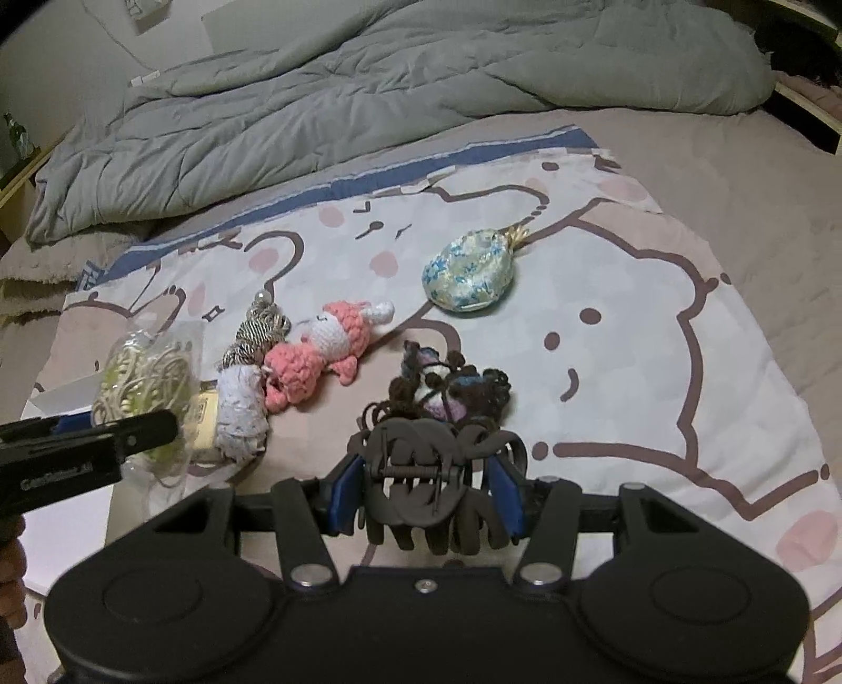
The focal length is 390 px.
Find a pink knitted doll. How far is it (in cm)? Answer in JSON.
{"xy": [337, 338], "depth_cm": 32.3}
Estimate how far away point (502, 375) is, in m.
0.276
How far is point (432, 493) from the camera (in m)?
0.127
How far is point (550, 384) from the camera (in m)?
0.295
